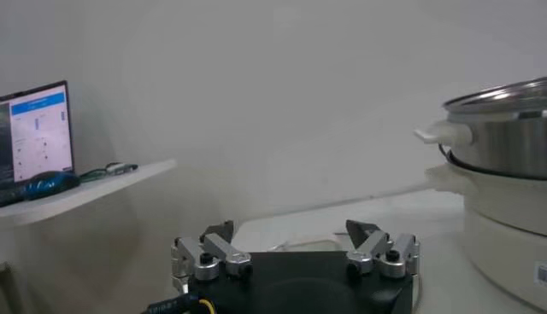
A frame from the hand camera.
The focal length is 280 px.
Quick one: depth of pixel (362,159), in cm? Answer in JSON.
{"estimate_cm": 70.6}

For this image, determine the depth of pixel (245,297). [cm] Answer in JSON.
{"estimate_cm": 13.4}

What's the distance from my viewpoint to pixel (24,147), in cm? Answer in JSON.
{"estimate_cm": 71.8}

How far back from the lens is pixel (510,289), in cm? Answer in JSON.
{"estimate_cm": 29.8}

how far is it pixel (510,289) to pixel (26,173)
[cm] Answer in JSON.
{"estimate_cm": 97.5}

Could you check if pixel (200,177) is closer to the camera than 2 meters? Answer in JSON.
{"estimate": true}

